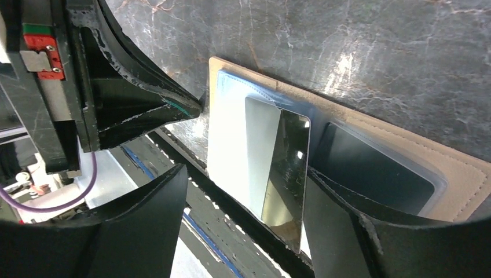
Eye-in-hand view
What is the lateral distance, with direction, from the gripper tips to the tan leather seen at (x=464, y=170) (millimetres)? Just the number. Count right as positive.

88

